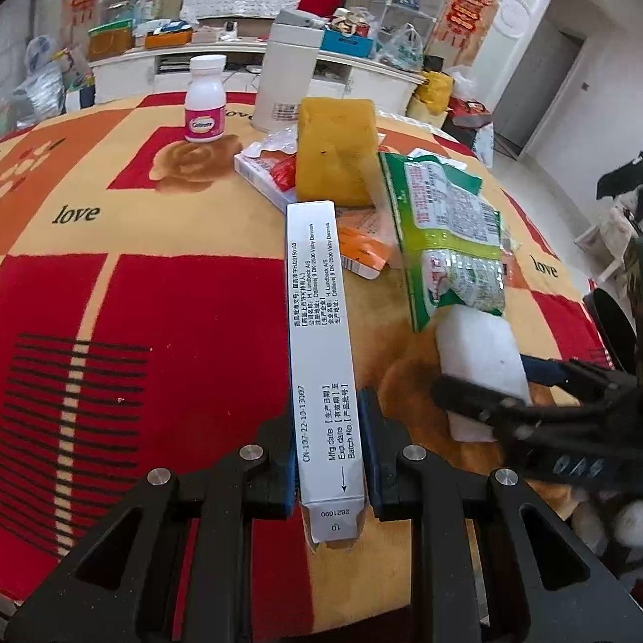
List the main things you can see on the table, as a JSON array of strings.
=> ["long white medicine box", "white bottle with pink label", "tall white container", "yellow sponge-like block", "green and white packet", "white block", "patterned tablecloth"]
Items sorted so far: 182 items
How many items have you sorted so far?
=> 182 items
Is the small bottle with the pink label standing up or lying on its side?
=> It is standing upright on the table.
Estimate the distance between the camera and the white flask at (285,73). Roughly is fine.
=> 26 cm
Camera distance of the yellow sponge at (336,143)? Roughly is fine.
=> 20 cm
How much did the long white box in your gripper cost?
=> I can't tell what the box cost from this photo.
